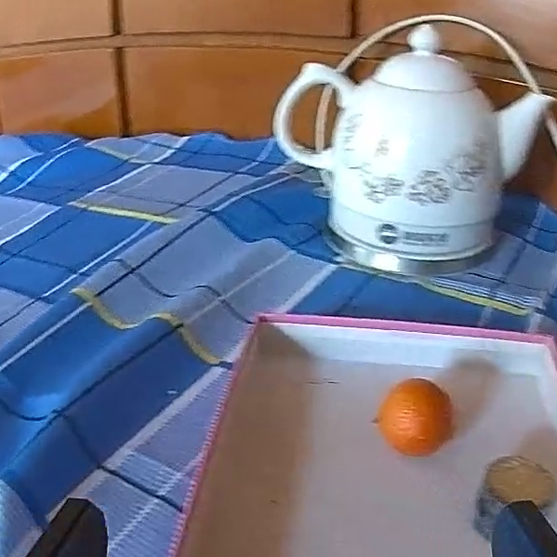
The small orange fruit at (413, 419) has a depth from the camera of 11 in.
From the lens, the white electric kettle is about 16 in away.
